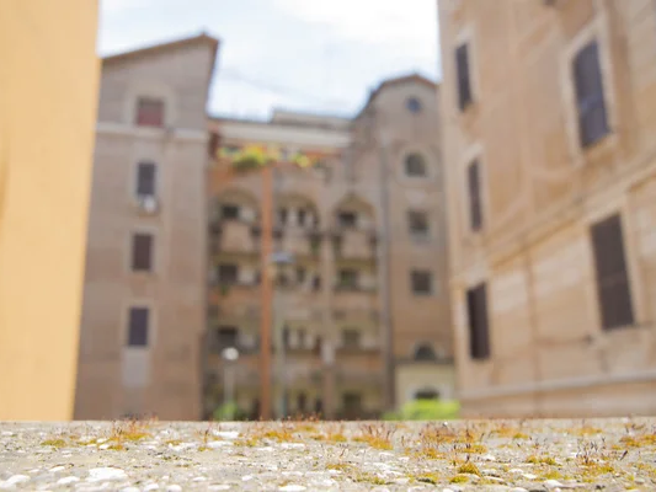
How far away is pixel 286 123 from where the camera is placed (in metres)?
37.9

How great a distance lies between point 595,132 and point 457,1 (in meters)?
7.84

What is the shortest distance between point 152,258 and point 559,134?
2002cm

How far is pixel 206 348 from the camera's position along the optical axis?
30982 mm

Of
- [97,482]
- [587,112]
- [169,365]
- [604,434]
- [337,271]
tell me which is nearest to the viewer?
[97,482]

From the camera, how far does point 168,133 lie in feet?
104

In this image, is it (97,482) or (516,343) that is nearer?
(97,482)

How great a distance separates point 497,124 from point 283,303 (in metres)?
17.9

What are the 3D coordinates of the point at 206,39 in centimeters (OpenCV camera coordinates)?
(-567, -960, 3304)

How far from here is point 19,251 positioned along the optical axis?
29.1 ft

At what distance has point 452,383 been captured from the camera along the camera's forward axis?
109 ft

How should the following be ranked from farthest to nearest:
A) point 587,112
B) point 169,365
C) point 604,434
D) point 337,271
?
point 337,271 > point 169,365 > point 587,112 > point 604,434

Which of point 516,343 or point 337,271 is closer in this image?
point 516,343

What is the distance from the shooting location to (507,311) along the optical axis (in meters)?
16.2

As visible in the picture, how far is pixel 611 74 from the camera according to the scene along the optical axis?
41.1 ft

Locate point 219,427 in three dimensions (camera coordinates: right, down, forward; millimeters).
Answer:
(-862, 1444, 5644)

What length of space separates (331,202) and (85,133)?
23.6m

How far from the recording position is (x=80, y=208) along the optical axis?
38.7 ft

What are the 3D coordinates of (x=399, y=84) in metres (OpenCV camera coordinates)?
(3.77, -8.55, 37.60)

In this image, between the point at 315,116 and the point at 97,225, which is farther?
the point at 315,116

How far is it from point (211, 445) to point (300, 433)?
1.07 metres

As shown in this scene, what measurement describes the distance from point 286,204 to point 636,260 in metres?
24.3

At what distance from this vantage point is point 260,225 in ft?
110
